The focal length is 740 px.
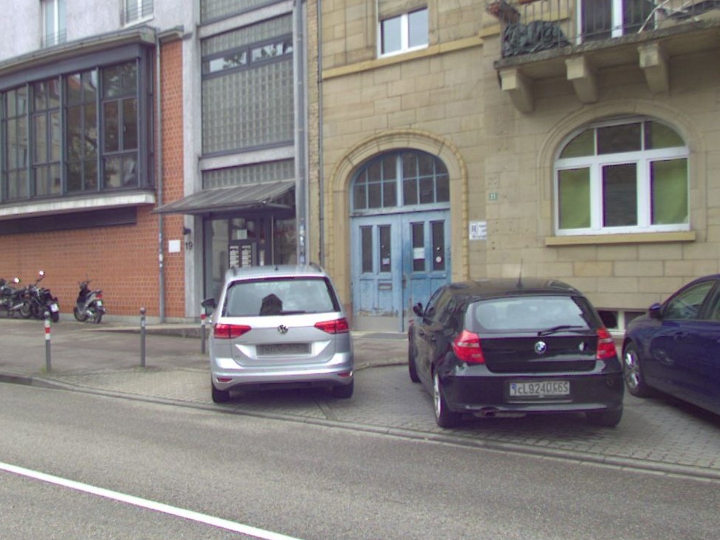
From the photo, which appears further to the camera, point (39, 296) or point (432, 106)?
point (39, 296)

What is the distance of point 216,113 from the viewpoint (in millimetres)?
18098

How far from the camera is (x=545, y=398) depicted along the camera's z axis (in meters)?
7.04

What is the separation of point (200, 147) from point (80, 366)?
25.8ft

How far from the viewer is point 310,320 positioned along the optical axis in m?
8.50

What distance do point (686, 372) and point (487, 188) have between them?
22.3 feet

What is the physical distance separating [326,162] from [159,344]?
17.0 feet

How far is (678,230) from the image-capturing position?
12.8 m

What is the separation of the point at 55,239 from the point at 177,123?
5.68 metres

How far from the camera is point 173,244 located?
1828 centimetres

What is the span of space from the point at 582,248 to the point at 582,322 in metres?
6.15

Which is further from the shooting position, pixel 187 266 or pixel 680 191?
pixel 187 266

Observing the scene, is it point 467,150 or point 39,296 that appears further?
point 39,296

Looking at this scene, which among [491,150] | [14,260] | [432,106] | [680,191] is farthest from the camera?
[14,260]

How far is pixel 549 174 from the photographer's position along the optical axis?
13.4m

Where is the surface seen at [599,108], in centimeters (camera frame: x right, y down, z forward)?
(377, -256, 1306)

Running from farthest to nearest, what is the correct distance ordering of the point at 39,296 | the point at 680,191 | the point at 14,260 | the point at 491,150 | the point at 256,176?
the point at 14,260, the point at 39,296, the point at 256,176, the point at 491,150, the point at 680,191

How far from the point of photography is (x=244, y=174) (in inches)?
699

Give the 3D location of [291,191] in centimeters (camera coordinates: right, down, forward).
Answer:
(-154, -171, 1667)

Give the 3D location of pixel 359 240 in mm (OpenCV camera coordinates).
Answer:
(-58, -599, 16003)

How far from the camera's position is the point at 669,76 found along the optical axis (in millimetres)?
12532

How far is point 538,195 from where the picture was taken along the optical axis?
13523 millimetres

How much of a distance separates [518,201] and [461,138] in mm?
1735
